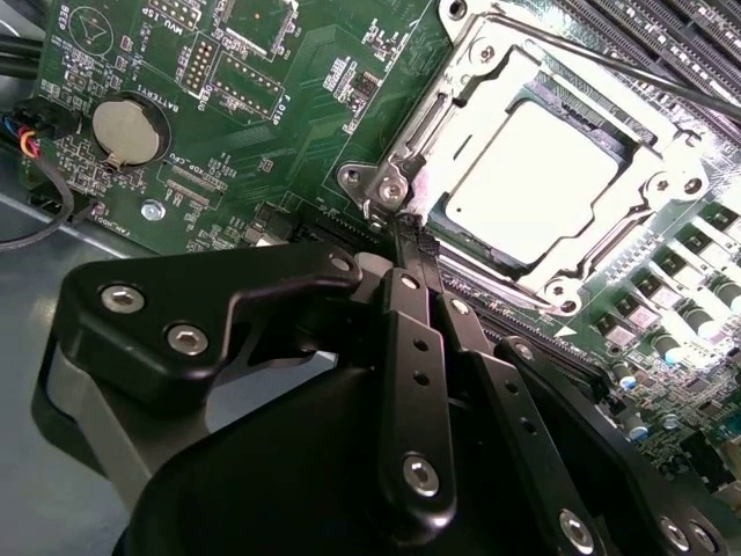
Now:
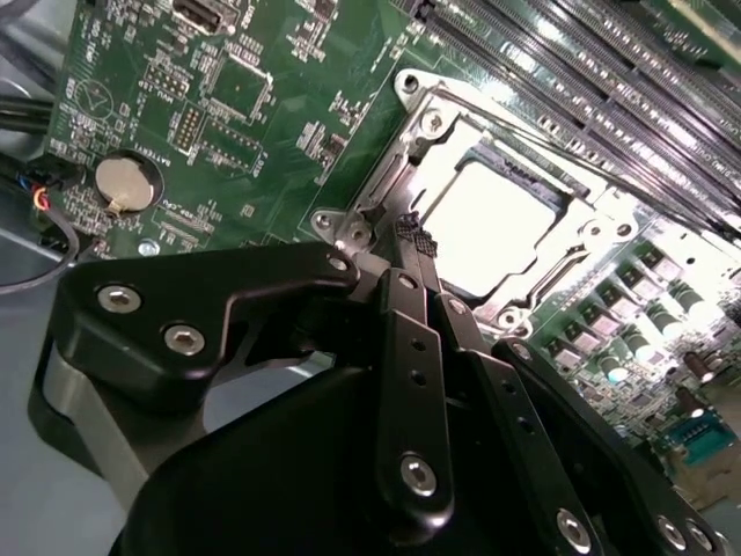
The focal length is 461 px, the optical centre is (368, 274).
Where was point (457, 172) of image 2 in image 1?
[508, 114]
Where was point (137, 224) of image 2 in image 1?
[140, 182]
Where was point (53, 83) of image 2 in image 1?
[43, 16]
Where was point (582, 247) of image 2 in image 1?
[645, 205]
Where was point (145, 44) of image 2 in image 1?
out of view
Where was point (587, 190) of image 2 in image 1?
[654, 138]
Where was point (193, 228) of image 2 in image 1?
[204, 187]
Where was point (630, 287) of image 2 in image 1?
[696, 253]
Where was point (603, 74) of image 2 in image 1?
out of view
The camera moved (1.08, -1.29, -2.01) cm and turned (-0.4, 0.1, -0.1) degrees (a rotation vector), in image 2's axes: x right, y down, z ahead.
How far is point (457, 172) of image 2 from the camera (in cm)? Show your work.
Match in image 1: (508, 114)
Lens distortion: small
With the camera's turn undone = (508, 114) rotated by (0.4, -0.1, 0.1) degrees = (508, 111)
Parallax in y = 111 - 172 = -61 px
Pixels from centre = 111 - 274 = -163 px
Depth = (focal length * move down - pixels from centre * move ahead) / parallax = (461 * (-1.29) - (-163) * (-2.01)) / (-61) = (-594.69 - 327.63) / (-61) = -922.32 / (-61) = 15.1 cm
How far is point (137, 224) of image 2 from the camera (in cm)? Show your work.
Match in image 1: (140, 182)
Lens distortion: small
With the camera's turn undone = (140, 182) rotated by (0.4, -0.1, 0.1) degrees = (139, 178)
Parallax in y = 178 - 224 = -46 px
Pixels from centre = 178 - 274 = -96 px
Depth = (focal length * move down - pixels from centre * move ahead) / parallax = (461 * (-1.29) - (-96) * (-2.01)) / (-46) = (-594.69 - 192.96) / (-46) = -787.65 / (-46) = 17.1 cm
